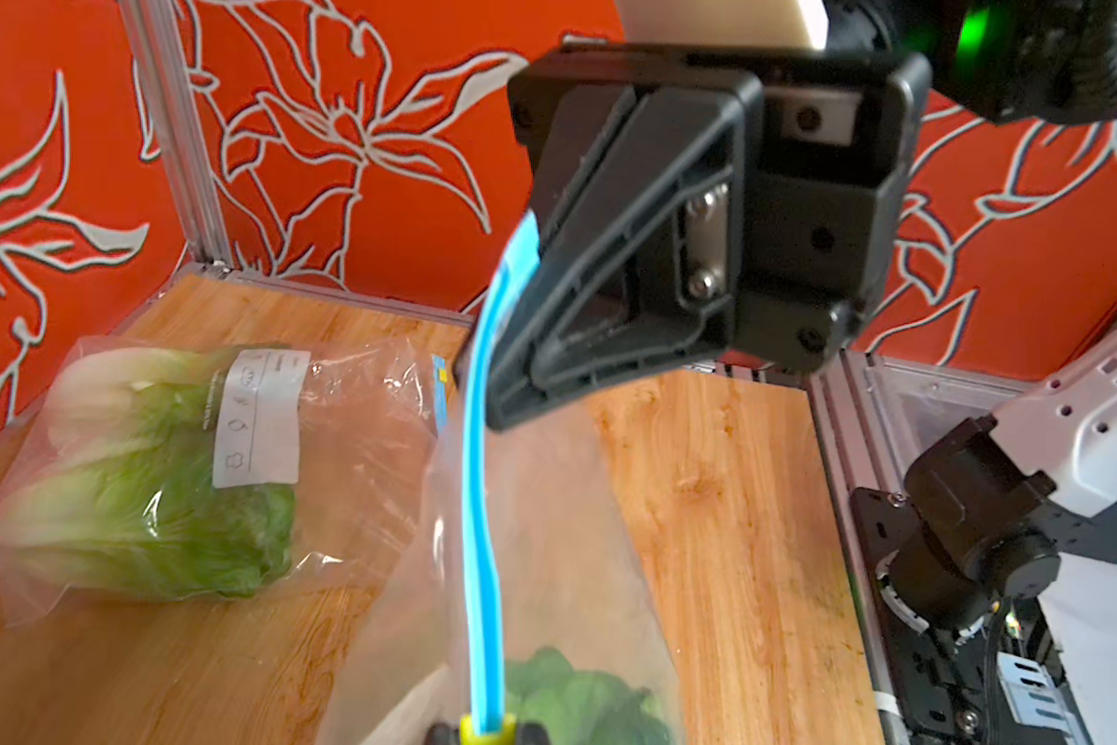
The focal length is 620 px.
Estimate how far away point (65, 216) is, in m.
0.59
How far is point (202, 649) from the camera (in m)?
0.41
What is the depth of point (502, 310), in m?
0.13
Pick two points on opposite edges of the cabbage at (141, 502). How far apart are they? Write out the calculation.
Physical size ~ 17.3 cm
Edge pixels: (140, 597), (143, 348)
Size in the image = sqrt((143 - 140)**2 + (597 - 348)**2) = 249 px
